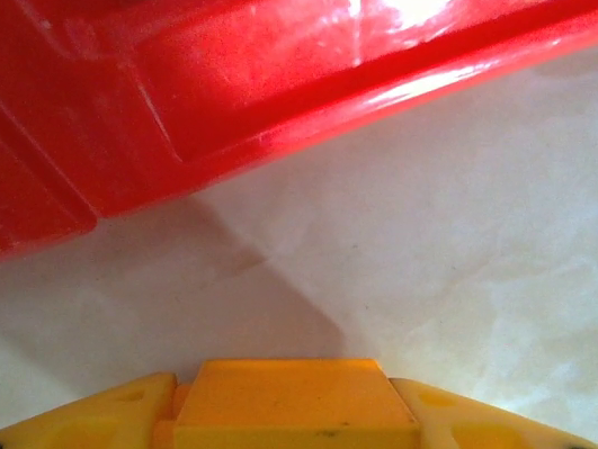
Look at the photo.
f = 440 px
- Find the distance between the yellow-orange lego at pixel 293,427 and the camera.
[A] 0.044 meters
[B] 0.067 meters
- [B] 0.067 meters
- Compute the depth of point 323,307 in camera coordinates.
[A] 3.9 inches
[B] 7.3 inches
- [A] 3.9 inches
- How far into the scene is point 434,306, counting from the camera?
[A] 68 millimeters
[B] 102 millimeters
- [B] 102 millimeters
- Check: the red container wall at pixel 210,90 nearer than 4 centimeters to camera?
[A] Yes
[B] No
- [B] No
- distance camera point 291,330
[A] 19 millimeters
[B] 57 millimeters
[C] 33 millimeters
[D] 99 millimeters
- [D] 99 millimeters
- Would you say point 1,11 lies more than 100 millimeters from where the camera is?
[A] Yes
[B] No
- [B] No
